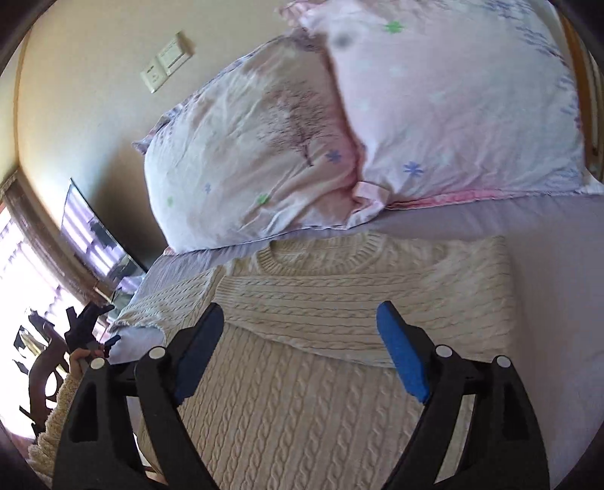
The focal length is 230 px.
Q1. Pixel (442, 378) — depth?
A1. 56 mm

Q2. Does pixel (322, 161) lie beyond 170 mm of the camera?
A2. yes

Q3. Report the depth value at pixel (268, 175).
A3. 355 mm

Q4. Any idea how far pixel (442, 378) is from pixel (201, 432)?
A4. 305 mm

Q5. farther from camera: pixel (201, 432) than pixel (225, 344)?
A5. no

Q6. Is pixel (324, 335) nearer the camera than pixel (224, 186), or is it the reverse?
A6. pixel (324, 335)

